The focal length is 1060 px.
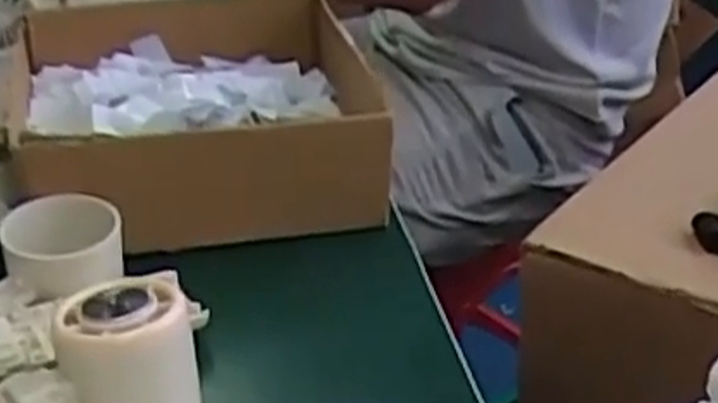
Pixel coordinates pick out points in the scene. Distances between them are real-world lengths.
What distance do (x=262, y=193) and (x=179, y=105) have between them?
8.9 cm

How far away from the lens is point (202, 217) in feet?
1.846

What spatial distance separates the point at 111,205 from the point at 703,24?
1.362m

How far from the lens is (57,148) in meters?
0.522

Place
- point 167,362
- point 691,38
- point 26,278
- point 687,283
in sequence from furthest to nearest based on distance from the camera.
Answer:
1. point 691,38
2. point 687,283
3. point 26,278
4. point 167,362

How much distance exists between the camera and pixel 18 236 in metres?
0.501

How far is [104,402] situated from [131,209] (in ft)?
0.475

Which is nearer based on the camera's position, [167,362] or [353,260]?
[167,362]

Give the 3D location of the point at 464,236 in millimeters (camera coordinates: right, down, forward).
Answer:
(104, 35, 1055)

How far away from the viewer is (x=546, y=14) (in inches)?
39.94

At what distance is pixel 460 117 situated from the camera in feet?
3.373

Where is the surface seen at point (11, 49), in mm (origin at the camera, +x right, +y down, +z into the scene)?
(-226, -99, 686)

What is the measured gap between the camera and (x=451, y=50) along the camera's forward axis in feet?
3.497

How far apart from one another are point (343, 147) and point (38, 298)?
17.4 centimetres

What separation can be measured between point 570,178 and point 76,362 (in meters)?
0.746

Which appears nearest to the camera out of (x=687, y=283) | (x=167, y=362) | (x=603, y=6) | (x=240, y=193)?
(x=167, y=362)

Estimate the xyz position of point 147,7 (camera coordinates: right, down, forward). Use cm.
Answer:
(-14.2, -13.0, 71.1)

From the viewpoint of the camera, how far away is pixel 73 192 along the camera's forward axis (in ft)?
1.760

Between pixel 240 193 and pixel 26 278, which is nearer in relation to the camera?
pixel 26 278

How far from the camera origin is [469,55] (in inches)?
41.69

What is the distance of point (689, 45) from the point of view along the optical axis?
166.4 centimetres

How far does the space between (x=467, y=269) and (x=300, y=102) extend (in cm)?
48.8

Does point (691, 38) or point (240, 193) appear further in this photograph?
point (691, 38)
